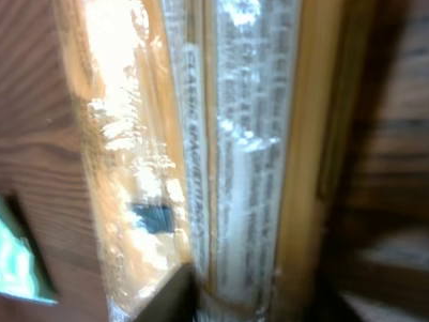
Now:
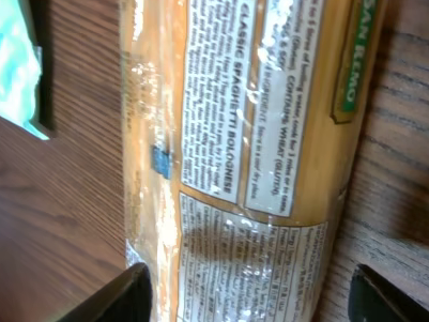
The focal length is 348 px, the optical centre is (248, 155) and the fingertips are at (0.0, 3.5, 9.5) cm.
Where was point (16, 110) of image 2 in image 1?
[27, 289]
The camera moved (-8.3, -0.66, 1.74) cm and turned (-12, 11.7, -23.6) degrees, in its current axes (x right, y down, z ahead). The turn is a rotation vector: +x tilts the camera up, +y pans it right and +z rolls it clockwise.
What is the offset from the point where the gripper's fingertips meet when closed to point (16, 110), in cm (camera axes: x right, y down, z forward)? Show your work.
Match in image 1: (27, 289)
Lens distortion: small
With the camera's turn undone = (27, 289) rotated by (12, -11.7, 23.6) degrees = (-106, 101)
Shift in x = -106 - 16 = -122 px
Pixels from centre = -106 - 248 = -354 px
Depth = (focal length * move right - pixels from centre * move ahead) / shift = (348 * (-8.3) - (-354) * 1.74) / (-122) = (-2888.4 - (-615.96)) / (-122) = -2272.44 / (-122) = 18.6 cm
Right of the camera = (x - centre x) * depth / focal length = (16 - 248) * 18.6 / 348 = -12.4 cm
Down from the camera = (y - centre y) * depth / focal length = (110 - 155) * 18.6 / 348 = -2.4 cm
Offset = (right, down, depth) - fingertips = (-12.4, -2.4, 18.6) - (0.0, 3.5, 9.5) = (-12.4, -5.9, 9.1) cm
Between the fingers? no
